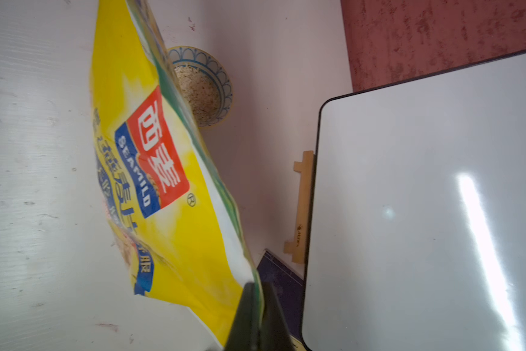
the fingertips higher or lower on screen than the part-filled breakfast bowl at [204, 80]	lower
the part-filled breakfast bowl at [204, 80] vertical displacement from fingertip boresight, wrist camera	7.2 cm up
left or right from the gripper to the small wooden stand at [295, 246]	right
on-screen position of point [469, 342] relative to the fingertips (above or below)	below
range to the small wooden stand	35.3 cm
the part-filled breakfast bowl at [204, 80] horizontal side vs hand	left
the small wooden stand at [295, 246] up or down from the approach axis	down
